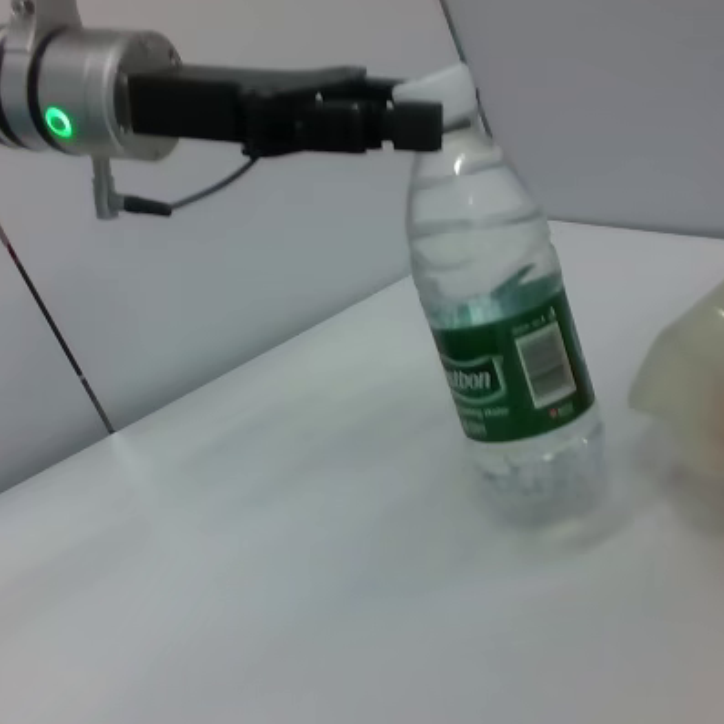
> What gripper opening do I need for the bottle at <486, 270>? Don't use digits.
six centimetres
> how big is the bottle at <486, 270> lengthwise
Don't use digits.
twenty centimetres
